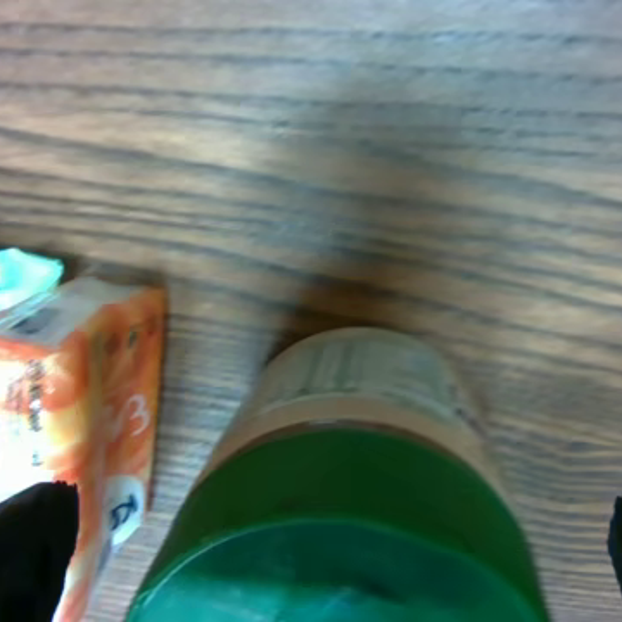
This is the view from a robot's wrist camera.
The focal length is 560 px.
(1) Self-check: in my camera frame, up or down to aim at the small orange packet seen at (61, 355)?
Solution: up
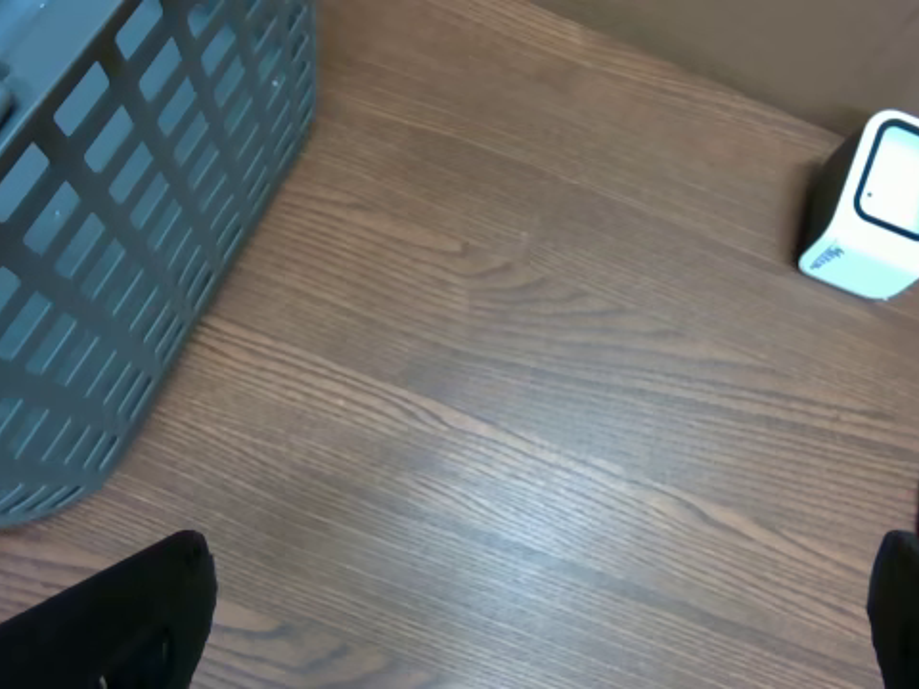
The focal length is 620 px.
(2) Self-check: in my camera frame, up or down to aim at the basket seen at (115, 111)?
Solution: up
